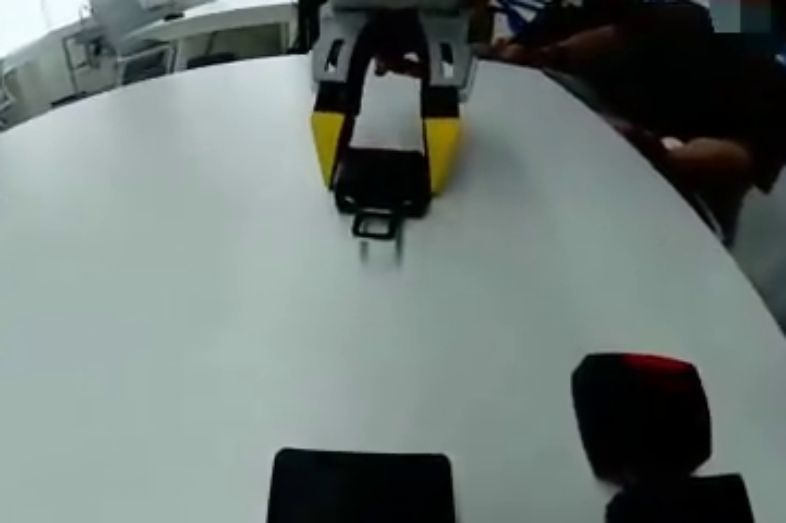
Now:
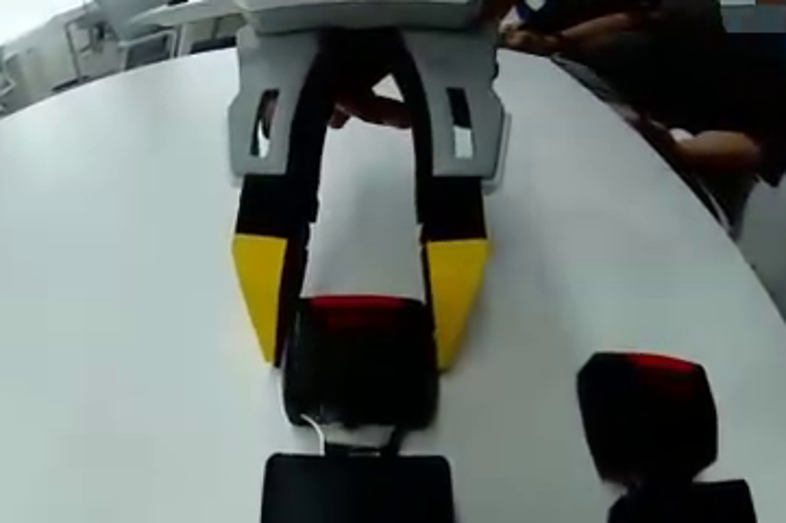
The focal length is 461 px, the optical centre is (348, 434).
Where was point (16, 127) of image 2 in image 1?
[15, 140]
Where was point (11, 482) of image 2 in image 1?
[13, 487]
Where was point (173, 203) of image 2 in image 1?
[172, 215]
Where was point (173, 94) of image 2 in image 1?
[169, 109]
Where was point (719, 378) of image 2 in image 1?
[711, 376]
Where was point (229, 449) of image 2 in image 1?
[229, 454]
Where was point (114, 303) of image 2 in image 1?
[114, 313]
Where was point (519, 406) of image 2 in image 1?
[514, 408]
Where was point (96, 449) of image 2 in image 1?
[97, 455]
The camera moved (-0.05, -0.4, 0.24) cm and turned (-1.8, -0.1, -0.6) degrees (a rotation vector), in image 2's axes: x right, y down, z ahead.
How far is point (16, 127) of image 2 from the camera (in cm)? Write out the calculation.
In image 1: (15, 140)
Lens distortion: too large to triangulate
Estimated depth ≈ 40.0 cm
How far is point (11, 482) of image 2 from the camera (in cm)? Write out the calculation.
In image 1: (13, 487)
Lens distortion: too large to triangulate
Estimated depth ≈ 15.2 cm
